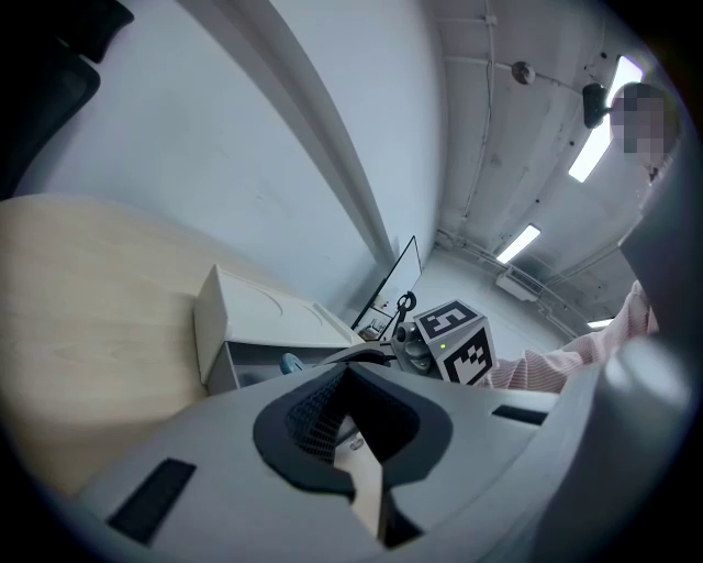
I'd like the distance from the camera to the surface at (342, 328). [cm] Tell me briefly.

Roughly 34.1 cm.

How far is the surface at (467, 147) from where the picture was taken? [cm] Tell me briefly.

About 152.4 cm from the camera.

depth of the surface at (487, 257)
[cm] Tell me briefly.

Looks like 310.1 cm.

